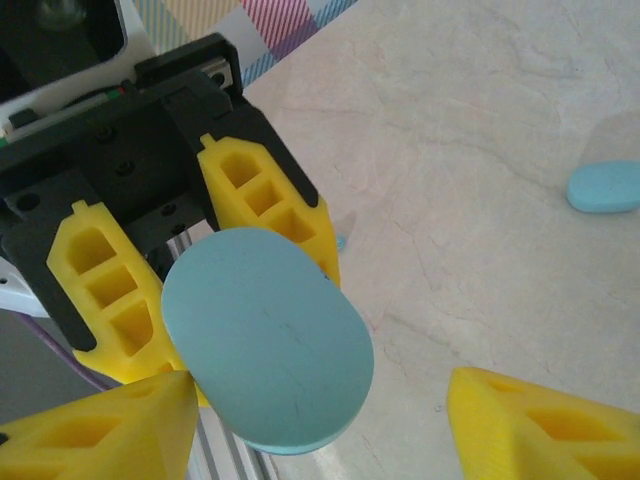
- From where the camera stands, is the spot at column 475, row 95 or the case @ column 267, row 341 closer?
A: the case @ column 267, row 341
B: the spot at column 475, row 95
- A
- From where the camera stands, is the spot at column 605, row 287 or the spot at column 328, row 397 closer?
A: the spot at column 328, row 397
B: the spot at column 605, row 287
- A
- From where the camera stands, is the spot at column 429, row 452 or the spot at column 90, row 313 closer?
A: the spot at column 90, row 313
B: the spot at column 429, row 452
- A
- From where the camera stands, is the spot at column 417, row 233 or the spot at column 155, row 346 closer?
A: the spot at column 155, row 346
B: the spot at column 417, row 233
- A
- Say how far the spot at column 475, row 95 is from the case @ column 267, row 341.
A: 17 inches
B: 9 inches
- A
